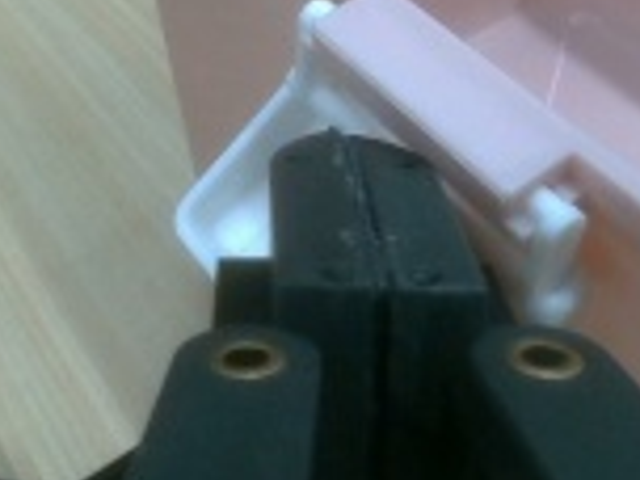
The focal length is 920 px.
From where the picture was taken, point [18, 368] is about 8.7 inches away.
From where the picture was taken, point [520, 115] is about 3.6 inches away.
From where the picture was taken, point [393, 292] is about 2.9 inches away.
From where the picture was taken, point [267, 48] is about 5.4 inches away.
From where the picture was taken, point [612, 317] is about 3.4 inches away.
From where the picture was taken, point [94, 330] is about 8.9 inches away.
